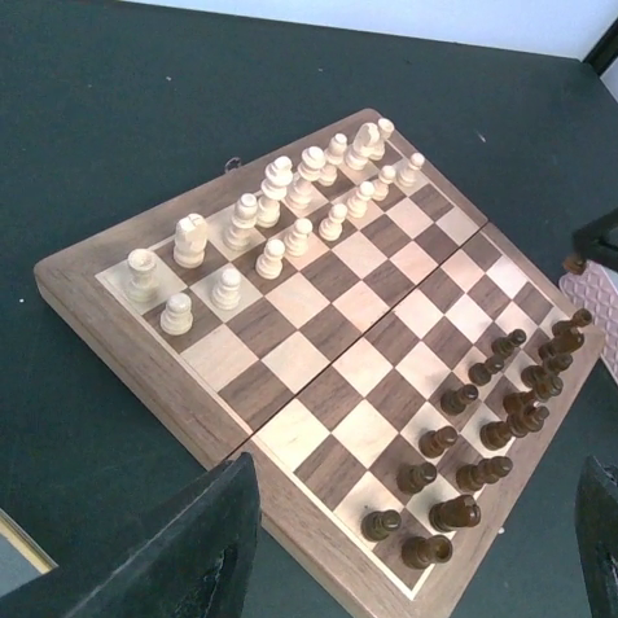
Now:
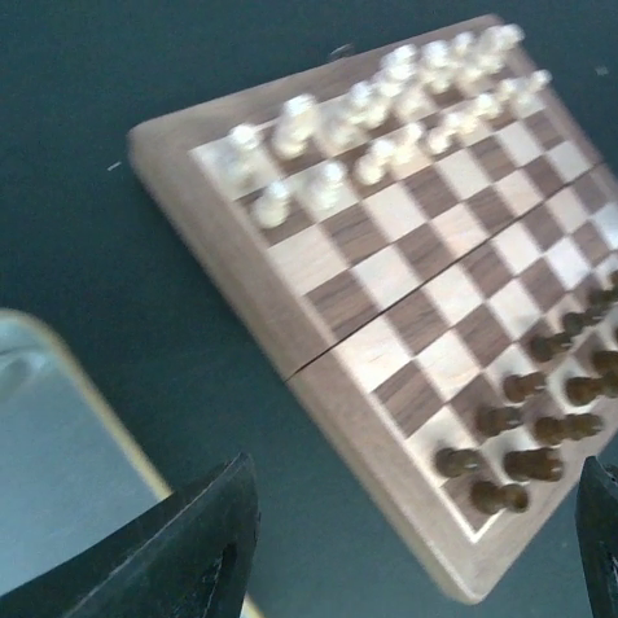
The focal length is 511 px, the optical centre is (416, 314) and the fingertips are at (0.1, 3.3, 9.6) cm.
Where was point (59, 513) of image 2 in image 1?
out of view
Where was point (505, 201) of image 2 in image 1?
[402, 272]
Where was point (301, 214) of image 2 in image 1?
[207, 317]
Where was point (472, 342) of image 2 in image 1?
[385, 408]
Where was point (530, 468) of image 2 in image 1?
[452, 517]
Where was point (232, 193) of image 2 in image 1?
[139, 309]
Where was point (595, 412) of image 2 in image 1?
[509, 453]
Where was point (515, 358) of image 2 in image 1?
[428, 415]
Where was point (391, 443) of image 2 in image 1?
[318, 517]
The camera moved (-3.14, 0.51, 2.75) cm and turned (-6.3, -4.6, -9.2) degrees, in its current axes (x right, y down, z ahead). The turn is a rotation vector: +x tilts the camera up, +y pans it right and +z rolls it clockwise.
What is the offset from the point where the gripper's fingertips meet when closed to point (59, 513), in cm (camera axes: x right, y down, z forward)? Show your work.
Match in image 1: out of view, so can't triangulate
Estimated depth ~ 20.3 cm
Right of the camera ~ -14.4 cm
Down from the camera ~ 8.0 cm
From the fingertips = (right, down, depth) - fingertips = (-14.4, 8.0, 20.3) - (0.1, 3.3, 9.6) = (-14.5, 4.7, 10.7) cm
Between the fingers? no
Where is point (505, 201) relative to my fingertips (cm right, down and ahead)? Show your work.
Match in image 1: (402, 272)
Lens distortion: small
With the camera's turn undone = (402, 272) rotated by (6.3, 4.6, 9.2) degrees = (455, 216)
Shift in x = 455 - 505 = -50 px
Pixels from centre = 455 - 416 = 39 px
Depth = (focal length * move right - pixels from centre * move ahead) / shift = (511 * (-3.14) - 39 * 2.75) / (-50) = (-1604.54 - 107.25) / (-50) = -1711.79 / (-50) = 34.2 cm
Right of the camera = (x - centre x) * depth / focal length = (505 - 416) * 34.2 / 511 = 6.0 cm
Down from the camera = (y - centre y) * depth / focal length = (201 - 314) * 34.2 / 511 = -7.6 cm
From the fingertips = (right, down, depth) - fingertips = (6.0, -7.6, 34.2) - (0.1, 3.3, 9.6) = (5.9, -10.9, 24.6) cm
Between the fingers? no
